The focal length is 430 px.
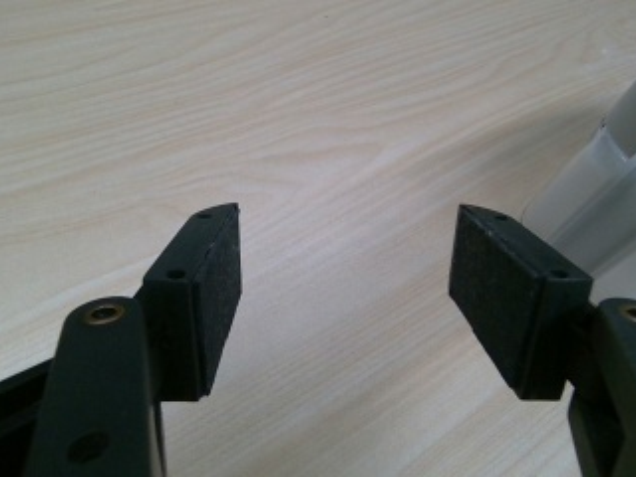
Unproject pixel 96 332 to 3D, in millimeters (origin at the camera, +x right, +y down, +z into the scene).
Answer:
(-35, 15, 68)

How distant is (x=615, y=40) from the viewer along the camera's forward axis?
0.352 meters

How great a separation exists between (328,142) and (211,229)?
0.154 meters

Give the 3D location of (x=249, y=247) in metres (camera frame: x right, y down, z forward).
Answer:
(-0.031, 0.004, 0.194)

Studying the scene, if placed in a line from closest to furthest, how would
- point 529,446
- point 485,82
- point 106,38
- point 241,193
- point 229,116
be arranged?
point 529,446 → point 241,193 → point 229,116 → point 106,38 → point 485,82

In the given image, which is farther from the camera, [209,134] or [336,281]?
[209,134]

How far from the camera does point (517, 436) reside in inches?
6.42

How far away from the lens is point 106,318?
0.072 m

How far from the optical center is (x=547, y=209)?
20.2 centimetres

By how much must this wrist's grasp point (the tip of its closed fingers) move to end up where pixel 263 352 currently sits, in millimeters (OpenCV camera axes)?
(-32, 43, 57)

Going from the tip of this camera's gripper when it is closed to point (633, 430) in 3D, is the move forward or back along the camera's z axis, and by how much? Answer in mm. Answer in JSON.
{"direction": "back", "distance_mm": 55}

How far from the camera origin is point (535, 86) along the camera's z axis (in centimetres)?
29.8

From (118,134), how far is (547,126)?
10.07 inches

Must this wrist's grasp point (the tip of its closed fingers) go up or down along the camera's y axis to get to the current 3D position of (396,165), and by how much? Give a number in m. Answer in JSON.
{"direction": "up", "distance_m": 0.042}

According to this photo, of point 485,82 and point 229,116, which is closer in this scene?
point 229,116

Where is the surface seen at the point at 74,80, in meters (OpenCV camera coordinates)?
(-0.136, -0.088, 0.240)

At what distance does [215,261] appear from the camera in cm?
8.9

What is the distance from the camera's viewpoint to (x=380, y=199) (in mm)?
220

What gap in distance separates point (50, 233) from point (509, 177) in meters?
0.233

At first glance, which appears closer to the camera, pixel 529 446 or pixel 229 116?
pixel 529 446

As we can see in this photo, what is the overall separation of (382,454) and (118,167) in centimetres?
17.4

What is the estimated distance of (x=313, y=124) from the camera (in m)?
0.245

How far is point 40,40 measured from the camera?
0.255 meters

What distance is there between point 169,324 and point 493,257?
0.068 m

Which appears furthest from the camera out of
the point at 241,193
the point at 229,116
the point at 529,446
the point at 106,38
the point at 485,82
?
the point at 485,82

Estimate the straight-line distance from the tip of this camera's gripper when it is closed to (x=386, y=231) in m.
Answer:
0.101

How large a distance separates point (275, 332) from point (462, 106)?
191 millimetres
